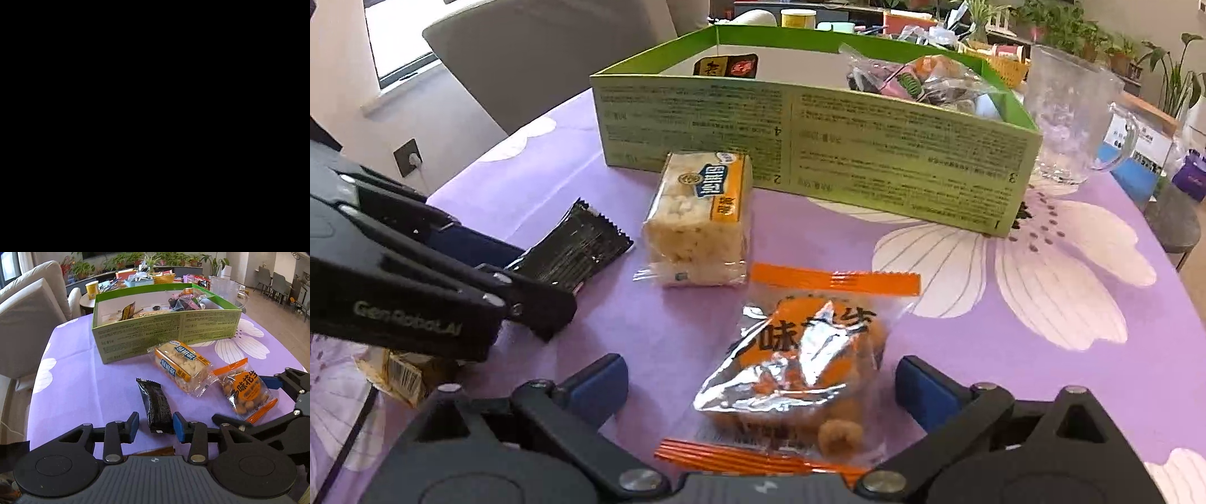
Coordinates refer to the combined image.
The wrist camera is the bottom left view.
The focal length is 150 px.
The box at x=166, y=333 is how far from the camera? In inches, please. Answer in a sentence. Measured from the camera, the box at x=166, y=333 is 8.8 inches away.
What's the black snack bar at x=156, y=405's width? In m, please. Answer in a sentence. The width of the black snack bar at x=156, y=405 is 0.026 metres.
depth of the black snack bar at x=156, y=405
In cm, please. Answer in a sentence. From the lens, the black snack bar at x=156, y=405 is about 15.1 centimetres away.
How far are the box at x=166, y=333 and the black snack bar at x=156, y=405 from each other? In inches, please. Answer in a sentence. distance from the box at x=166, y=333 to the black snack bar at x=156, y=405 is roughly 5.0 inches
